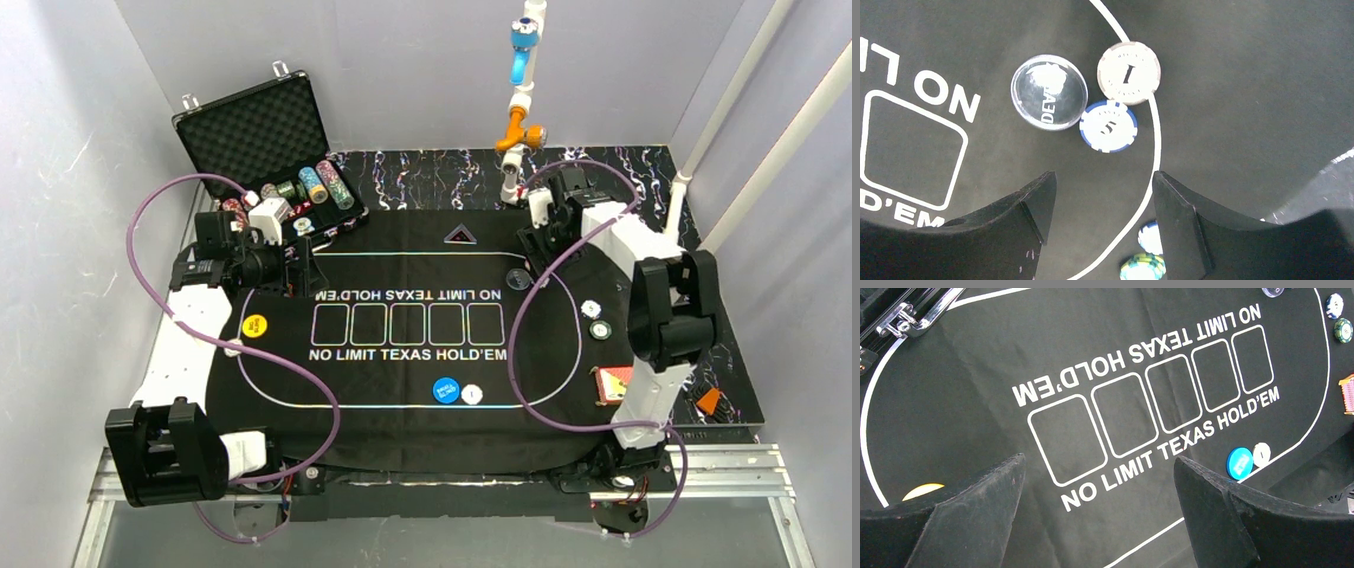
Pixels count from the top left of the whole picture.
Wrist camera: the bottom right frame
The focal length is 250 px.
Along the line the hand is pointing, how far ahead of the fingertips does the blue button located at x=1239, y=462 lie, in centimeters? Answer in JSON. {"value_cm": 12.6}
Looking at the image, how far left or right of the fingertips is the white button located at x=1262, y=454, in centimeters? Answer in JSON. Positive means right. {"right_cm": 26.3}
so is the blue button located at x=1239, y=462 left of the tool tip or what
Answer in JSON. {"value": false}
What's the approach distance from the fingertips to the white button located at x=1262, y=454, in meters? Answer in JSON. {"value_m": 0.149}
